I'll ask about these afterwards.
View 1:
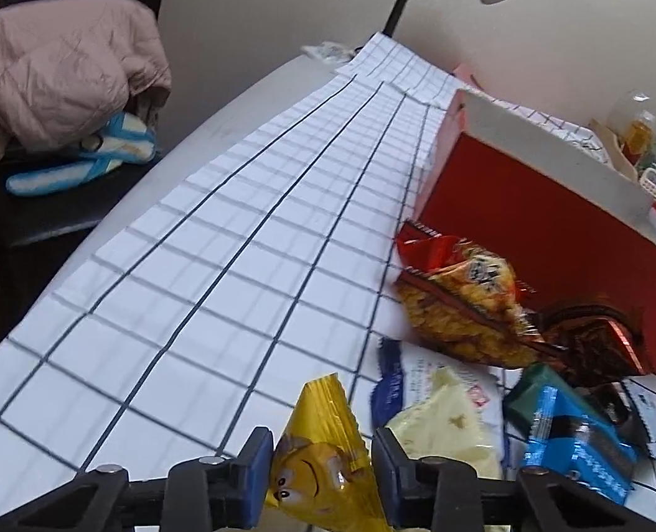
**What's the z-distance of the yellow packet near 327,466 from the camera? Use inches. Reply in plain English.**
4.9 inches from the camera.

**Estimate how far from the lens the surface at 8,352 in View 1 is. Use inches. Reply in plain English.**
Approximately 7.1 inches.

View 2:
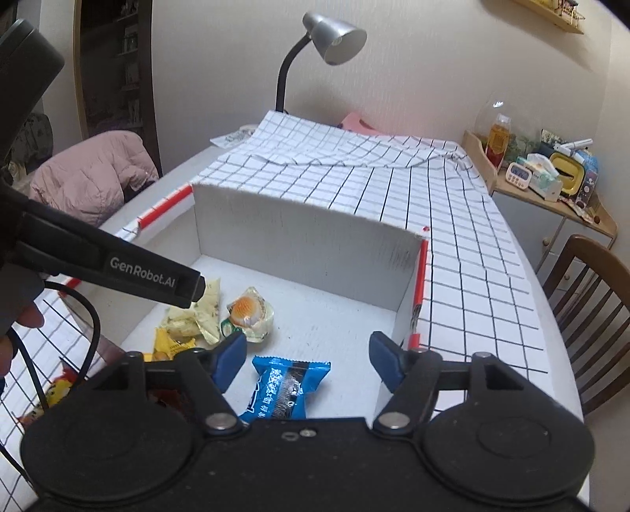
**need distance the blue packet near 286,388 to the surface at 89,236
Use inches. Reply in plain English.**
Roughly 7.1 inches.

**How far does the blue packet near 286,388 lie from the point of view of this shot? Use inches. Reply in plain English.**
Depth: 8.4 inches.

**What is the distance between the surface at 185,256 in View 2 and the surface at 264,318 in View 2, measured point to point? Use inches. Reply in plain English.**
Roughly 6.0 inches.

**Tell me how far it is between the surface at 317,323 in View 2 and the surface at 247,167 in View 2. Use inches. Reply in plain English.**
Roughly 17.5 inches in a straight line.

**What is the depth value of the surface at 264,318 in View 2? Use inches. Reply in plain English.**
Close to 10.8 inches.

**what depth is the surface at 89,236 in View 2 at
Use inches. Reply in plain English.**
Looks like 3.0 inches.

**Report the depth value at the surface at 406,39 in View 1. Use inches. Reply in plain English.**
The camera is 44.4 inches from the surface at 406,39 in View 1.

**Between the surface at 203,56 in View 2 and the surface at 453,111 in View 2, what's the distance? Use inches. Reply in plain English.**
Roughly 36.6 inches.

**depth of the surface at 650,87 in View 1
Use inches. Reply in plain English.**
The surface at 650,87 in View 1 sits about 40.9 inches away.

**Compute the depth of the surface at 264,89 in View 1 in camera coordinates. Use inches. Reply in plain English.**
I'd estimate 23.7 inches.

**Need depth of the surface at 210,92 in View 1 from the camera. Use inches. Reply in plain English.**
It's about 49.3 inches away.

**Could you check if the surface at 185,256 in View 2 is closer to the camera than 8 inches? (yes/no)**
no

